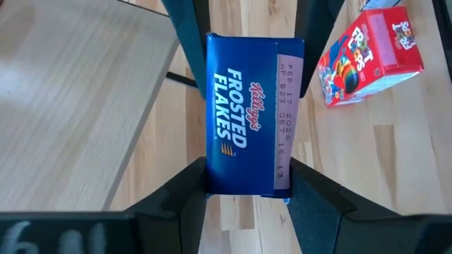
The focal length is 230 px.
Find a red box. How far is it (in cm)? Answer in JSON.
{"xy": [372, 59], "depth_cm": 22.8}
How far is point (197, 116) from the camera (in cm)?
32.7
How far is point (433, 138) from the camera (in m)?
0.33
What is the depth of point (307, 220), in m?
0.08
